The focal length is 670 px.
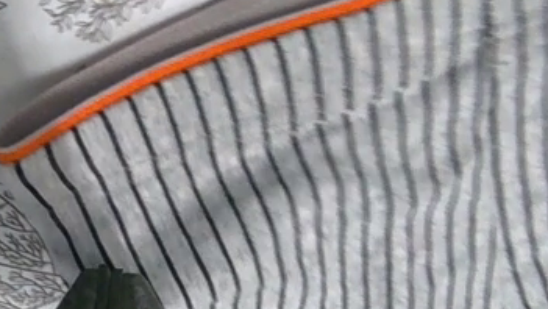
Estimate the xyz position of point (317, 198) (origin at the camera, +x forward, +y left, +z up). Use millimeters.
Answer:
(168, -10, -11)

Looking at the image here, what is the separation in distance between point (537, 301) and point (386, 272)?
0.056m

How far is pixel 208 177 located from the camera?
0.153 m

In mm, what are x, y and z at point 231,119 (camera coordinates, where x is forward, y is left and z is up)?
(149, 10, 8)

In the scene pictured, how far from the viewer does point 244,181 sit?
0.517ft

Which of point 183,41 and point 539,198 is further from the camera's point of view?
point 539,198

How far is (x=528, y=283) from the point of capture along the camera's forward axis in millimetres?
212

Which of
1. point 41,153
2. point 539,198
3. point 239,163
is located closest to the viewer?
point 41,153

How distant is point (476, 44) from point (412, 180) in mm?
35

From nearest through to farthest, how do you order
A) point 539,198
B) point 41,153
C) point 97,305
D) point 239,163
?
point 97,305, point 41,153, point 239,163, point 539,198

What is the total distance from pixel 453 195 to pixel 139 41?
92 mm

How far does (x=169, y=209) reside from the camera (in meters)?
0.153

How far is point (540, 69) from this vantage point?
17.4 centimetres

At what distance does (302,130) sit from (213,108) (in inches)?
0.88

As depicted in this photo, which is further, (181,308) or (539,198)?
(539,198)

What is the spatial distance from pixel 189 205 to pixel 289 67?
38 mm

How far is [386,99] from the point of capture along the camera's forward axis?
0.529 ft

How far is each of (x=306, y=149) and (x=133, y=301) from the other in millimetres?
59

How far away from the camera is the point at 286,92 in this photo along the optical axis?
15.1cm

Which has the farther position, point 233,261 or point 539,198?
point 539,198

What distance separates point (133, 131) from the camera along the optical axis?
141 millimetres

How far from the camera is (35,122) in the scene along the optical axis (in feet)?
0.437

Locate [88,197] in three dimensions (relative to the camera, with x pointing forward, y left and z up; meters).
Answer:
(0.143, 0.041, -0.009)
